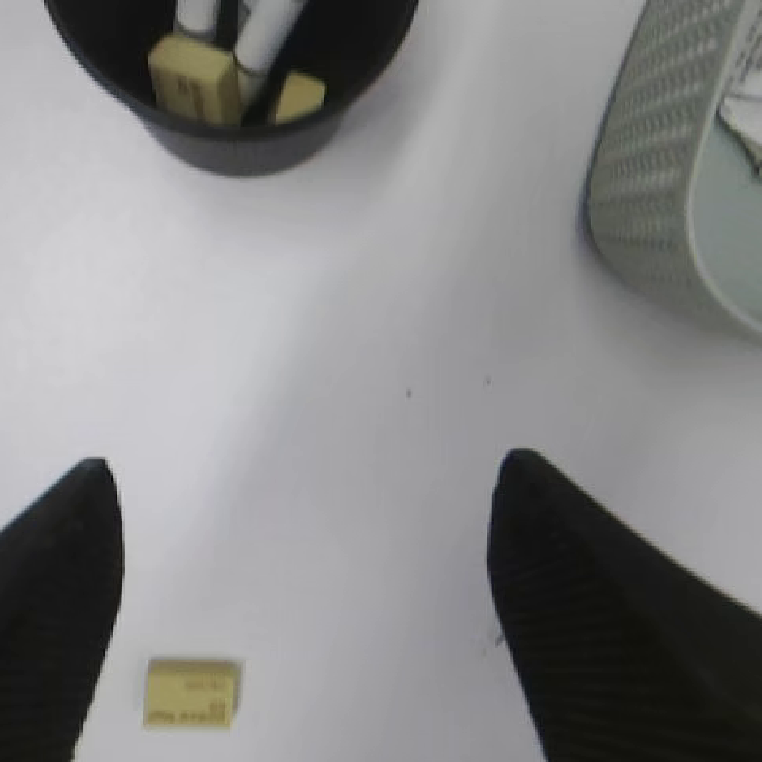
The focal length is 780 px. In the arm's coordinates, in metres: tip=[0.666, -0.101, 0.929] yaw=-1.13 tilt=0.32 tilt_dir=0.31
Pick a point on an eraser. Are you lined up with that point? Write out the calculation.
Eraser: at (194, 75)
Spot straight below the gripper: (284, 374)
Error right in the picture ≈ -0.025 m
Error up in the picture ≈ 0.088 m
Picture right, in the arm's axes = (cos(yaw), sin(yaw)) = (cos(-1.13), sin(-1.13)) = (0.427, -0.904)
Picture up, in the arm's axes = (-sin(yaw), cos(yaw)) = (0.904, 0.427)
Move = error right × picture right + error up × picture up = -0.025 × (0.427, -0.904) + 0.088 × (0.904, 0.427) = (0.069, 0.060) m
Goal = tip + move = (0.666, -0.101) + (0.069, 0.060) = (0.735, -0.041) m
Length of the move = √(0.069² + 0.060²) = 0.091 m
Lined up (within 0.02 m)? 0.091 ≥ 0.02, so no
